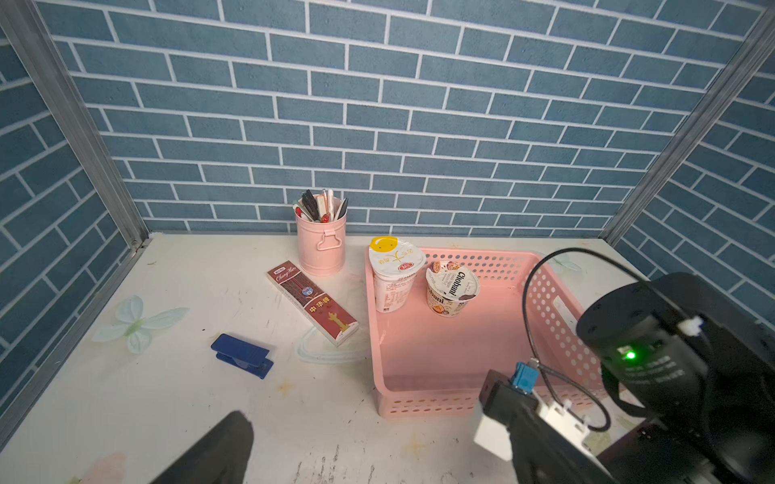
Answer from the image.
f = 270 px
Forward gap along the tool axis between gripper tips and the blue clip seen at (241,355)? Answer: 209 millimeters.
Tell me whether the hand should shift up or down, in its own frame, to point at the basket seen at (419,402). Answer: Down.
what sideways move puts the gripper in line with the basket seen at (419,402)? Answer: Right by 49 millimeters.
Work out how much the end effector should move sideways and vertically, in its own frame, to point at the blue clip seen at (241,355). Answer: Left by 184 millimeters, then down by 185 millimeters.
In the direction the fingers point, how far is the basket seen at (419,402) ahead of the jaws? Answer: 155 millimeters.
